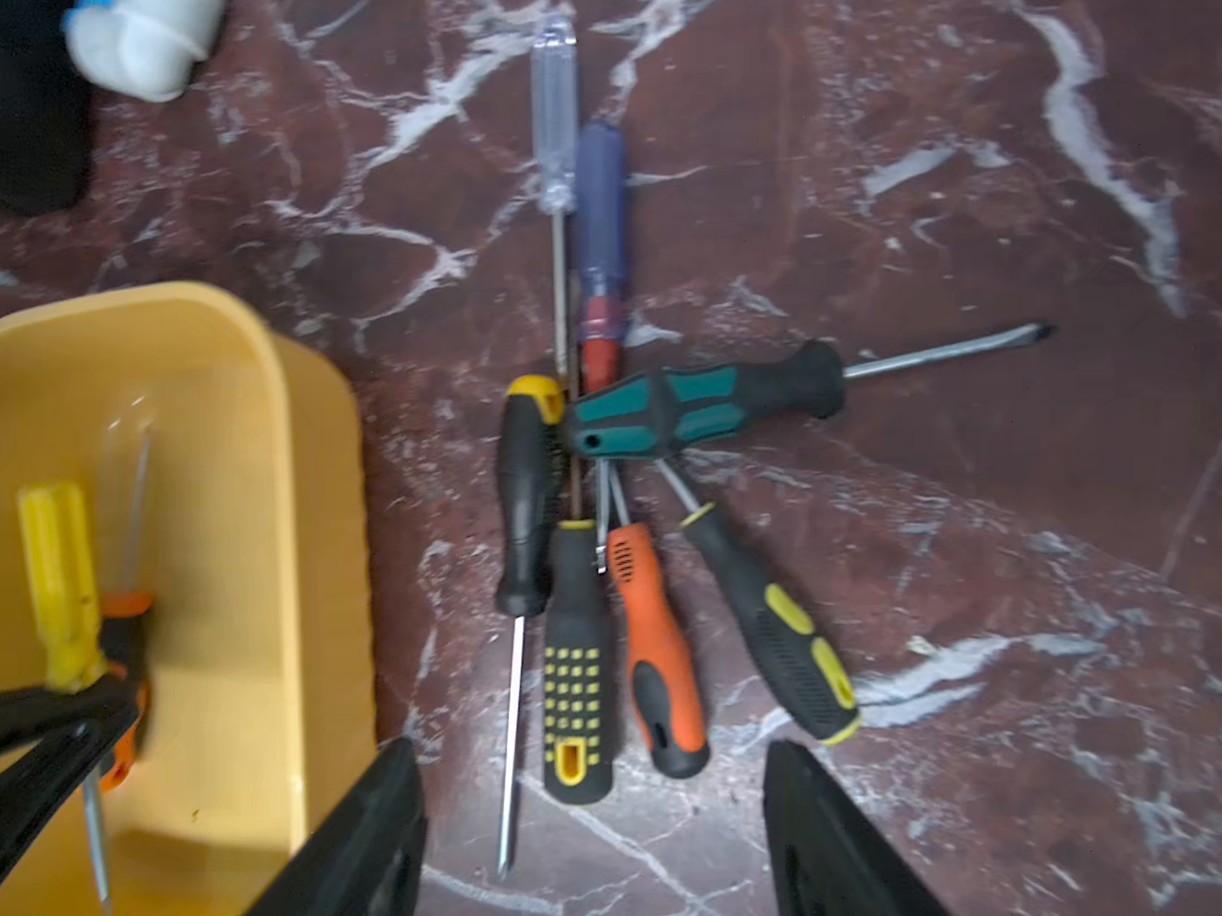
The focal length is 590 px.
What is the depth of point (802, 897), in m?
0.08
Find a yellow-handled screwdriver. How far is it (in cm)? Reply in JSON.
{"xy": [57, 576], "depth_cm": 19.8}
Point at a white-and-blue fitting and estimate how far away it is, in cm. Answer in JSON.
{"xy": [146, 23], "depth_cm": 26.5}
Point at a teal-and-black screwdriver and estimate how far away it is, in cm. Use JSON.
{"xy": [700, 409], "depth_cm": 20.2}
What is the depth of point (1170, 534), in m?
0.20
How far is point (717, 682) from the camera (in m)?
0.23
